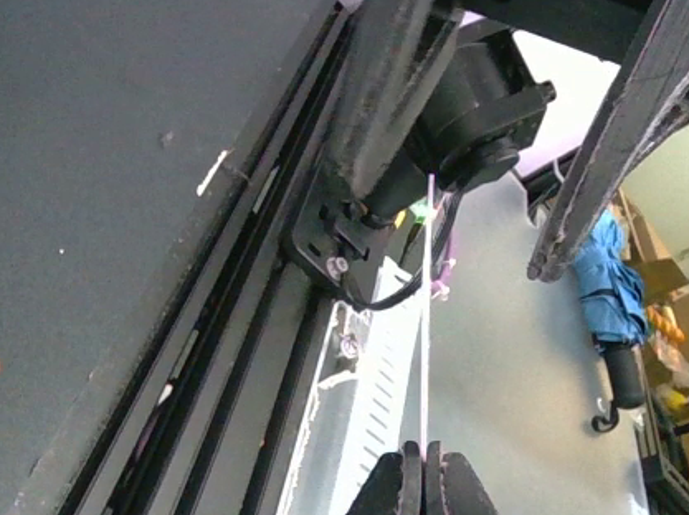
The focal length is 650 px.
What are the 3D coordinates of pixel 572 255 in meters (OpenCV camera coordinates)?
(0.038, 0.000, 0.105)

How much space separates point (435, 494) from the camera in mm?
75

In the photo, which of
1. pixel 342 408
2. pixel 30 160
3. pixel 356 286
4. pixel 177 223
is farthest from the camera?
pixel 356 286

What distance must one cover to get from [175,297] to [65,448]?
92 mm

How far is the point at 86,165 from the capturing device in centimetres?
30.9

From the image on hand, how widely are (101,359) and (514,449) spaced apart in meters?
0.331

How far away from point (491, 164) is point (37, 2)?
0.809 ft

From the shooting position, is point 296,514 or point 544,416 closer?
point 296,514

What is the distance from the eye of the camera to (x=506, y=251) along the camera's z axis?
65.1 cm

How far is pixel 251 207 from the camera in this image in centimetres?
39.5

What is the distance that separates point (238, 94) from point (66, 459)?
25.4 centimetres

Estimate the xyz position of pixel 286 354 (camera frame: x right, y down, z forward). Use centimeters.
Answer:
(-3.0, 5.1, 34.9)

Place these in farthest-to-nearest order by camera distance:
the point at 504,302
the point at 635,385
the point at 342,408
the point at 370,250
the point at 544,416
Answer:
the point at 635,385, the point at 504,302, the point at 544,416, the point at 370,250, the point at 342,408

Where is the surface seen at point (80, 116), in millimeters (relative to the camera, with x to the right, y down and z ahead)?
(-123, -66, 319)

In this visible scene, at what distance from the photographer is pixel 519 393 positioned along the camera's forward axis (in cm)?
53.5

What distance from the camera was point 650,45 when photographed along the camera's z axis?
0.097 metres

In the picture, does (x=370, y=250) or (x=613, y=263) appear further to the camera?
(x=613, y=263)

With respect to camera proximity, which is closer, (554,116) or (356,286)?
(356,286)

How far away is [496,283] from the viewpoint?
1.953 ft

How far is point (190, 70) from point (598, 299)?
1.745 feet

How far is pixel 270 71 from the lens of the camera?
0.465 m

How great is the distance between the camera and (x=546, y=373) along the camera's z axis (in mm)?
591

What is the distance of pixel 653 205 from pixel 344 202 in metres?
3.203
